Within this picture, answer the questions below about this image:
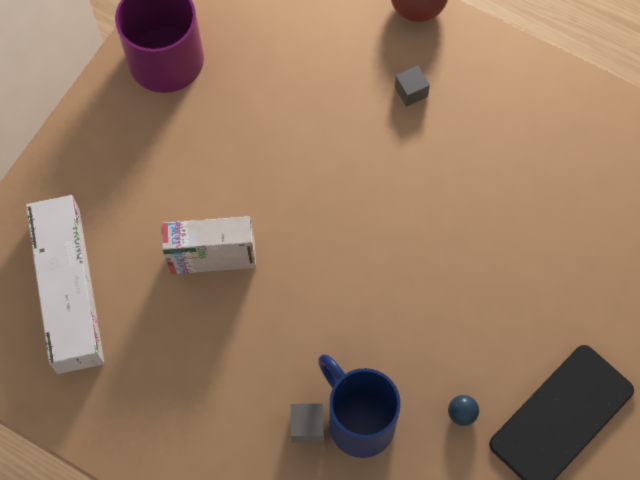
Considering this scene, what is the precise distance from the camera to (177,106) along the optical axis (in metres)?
1.342

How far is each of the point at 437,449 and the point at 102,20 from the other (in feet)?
4.096

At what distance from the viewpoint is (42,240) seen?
123.9cm

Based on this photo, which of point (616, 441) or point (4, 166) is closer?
point (616, 441)

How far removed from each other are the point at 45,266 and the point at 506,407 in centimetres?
48.8

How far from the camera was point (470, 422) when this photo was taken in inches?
46.81

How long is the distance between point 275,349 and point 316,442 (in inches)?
4.14

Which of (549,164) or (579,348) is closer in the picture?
(579,348)

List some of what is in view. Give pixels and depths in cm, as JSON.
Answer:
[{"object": "mug", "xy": [360, 408], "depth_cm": 121.2}, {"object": "cube", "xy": [307, 423], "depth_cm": 117.8}]

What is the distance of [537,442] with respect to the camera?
119.4 cm

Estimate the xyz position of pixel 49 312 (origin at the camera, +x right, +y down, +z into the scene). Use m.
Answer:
(-0.271, 0.073, 1.211)

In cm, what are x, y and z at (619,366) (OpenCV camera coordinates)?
(30.5, 12.9, 123.0)

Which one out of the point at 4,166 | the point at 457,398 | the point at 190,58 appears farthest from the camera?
the point at 4,166

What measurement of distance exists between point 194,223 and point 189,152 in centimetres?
13.7

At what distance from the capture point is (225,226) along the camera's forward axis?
120.9 centimetres

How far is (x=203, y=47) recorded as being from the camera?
1.369 m

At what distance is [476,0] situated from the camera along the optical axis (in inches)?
85.82

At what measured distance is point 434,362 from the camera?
123.3 centimetres
